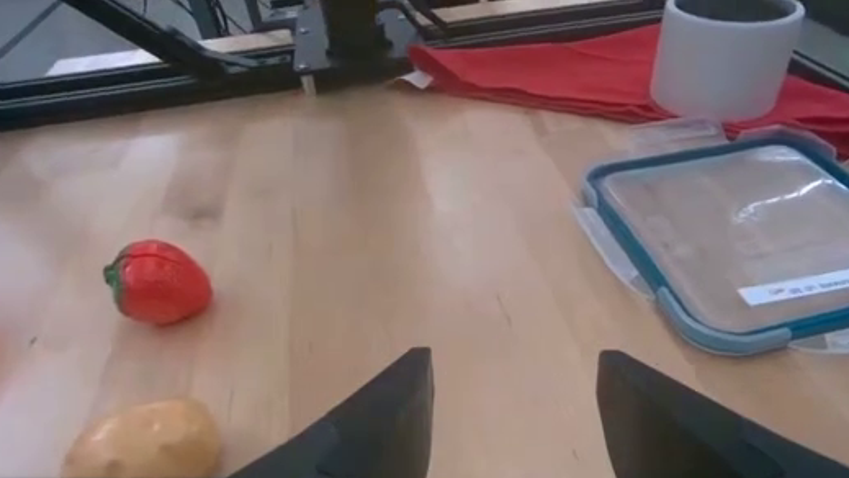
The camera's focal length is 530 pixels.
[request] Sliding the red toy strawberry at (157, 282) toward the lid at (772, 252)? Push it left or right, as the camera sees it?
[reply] Right.
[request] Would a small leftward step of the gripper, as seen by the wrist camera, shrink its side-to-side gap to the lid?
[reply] No.
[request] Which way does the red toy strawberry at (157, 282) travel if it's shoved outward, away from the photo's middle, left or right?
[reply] Left.
